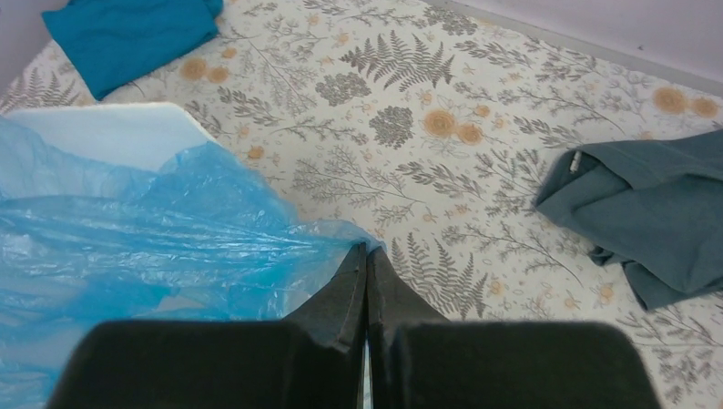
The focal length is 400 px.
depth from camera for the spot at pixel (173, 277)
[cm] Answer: Roughly 20.0 centimeters from the viewpoint.
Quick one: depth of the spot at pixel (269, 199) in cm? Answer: It's roughly 20.3 centimeters from the lens.
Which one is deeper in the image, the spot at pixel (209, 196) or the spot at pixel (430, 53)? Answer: The spot at pixel (430, 53) is deeper.
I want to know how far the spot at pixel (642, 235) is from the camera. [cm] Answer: Roughly 40.6 centimeters.
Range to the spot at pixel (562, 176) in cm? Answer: Close to 44.6 centimeters.
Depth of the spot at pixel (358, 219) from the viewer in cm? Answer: It's 46.7 centimeters away.
